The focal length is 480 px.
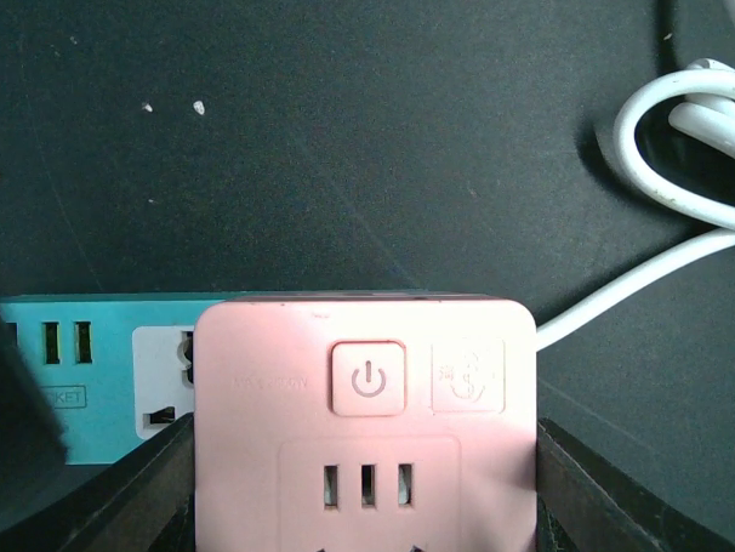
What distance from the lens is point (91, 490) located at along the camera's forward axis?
6.3 cm

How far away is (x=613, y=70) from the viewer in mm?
164

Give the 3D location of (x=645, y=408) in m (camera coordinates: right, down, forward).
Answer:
(0.104, 0.049, 0.176)

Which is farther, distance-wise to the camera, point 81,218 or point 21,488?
point 81,218

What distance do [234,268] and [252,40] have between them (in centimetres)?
7.8

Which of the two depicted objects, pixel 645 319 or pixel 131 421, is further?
pixel 645 319

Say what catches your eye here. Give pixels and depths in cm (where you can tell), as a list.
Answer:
- pink socket block [365,434]: 8.0 cm
- white cable [693,131]
- teal power strip [98,374]: 14.0 cm

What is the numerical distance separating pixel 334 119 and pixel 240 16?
0.152 feet

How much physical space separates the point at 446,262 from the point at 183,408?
0.10 m

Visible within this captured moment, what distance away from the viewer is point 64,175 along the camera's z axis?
164 millimetres

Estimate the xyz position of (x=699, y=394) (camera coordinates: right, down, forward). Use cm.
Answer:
(12.4, 4.5, 17.6)

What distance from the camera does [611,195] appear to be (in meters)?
0.17

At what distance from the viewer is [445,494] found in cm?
7.1

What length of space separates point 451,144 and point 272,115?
2.47 inches

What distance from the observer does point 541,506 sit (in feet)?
0.27

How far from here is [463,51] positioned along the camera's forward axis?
16.3 cm

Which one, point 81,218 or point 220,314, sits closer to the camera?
point 220,314

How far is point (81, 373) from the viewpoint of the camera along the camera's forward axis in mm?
140
